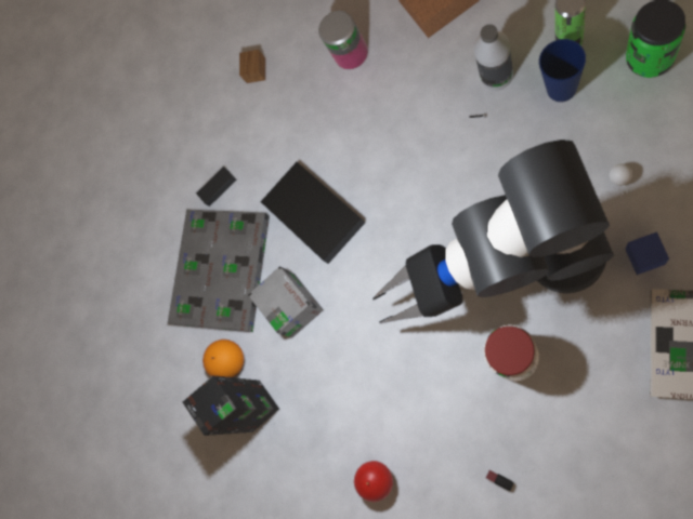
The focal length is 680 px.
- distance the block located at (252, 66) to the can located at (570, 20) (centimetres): 65
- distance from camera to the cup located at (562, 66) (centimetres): 126
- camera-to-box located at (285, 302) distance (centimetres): 127
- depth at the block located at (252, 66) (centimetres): 145
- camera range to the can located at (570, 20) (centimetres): 118
